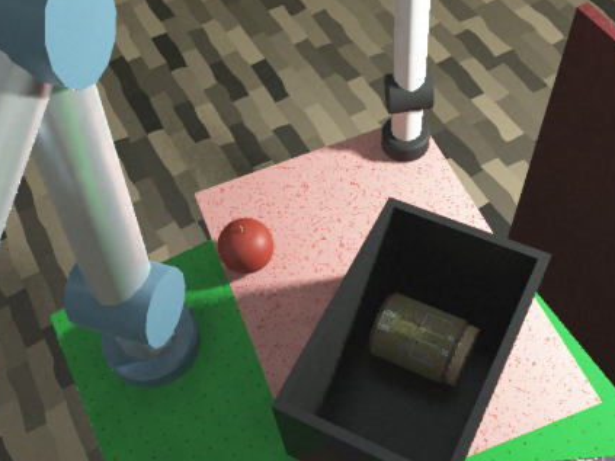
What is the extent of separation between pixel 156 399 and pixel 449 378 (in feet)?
1.259

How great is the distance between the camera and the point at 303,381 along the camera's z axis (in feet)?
2.571

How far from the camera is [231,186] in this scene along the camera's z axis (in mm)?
1133

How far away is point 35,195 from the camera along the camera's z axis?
7.030 ft

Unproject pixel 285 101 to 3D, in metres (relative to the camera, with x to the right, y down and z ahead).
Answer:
(-0.068, -0.397, 2.280)

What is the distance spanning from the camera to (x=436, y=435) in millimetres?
883

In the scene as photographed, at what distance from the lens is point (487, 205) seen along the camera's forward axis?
6.565 ft

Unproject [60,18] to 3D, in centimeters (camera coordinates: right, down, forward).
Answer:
(-18.7, -16.0, 55.7)

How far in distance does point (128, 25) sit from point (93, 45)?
80.87 inches

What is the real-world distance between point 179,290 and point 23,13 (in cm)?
42.1

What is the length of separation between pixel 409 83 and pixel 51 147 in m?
0.538

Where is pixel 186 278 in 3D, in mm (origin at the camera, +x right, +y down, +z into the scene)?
(-176, 71, 1044)

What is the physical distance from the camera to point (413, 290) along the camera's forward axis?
100.2cm

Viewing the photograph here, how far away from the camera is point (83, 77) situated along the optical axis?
602mm

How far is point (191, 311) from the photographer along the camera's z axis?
0.975 metres

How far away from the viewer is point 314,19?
8.129 feet
